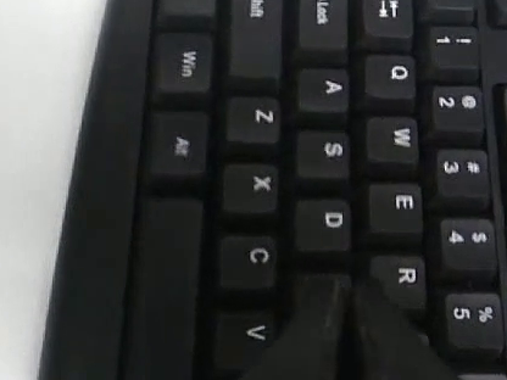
the keyboard at (255, 101) distance (gripper tips)	76 mm.
